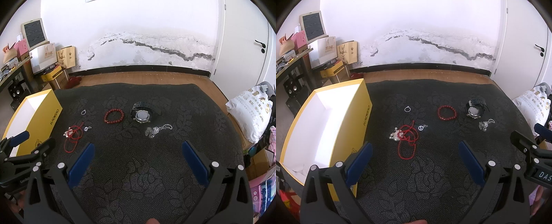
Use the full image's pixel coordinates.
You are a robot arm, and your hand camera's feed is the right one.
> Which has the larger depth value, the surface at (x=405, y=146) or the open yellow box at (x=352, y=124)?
The surface at (x=405, y=146)
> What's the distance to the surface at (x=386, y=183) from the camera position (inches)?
~7.2in
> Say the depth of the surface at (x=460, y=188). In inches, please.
~6.6in
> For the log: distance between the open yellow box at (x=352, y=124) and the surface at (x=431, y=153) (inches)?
~7.6in
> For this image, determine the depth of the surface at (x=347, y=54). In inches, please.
~43.8in
